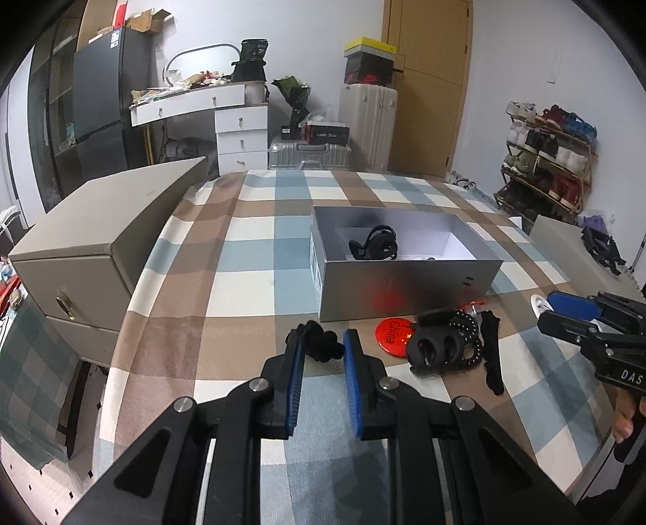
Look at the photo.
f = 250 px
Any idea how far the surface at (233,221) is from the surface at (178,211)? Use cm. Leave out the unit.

10.2

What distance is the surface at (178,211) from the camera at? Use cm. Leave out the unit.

33.5

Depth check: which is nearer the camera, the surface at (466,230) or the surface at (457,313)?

surface at (457,313)

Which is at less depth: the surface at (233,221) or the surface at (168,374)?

surface at (168,374)

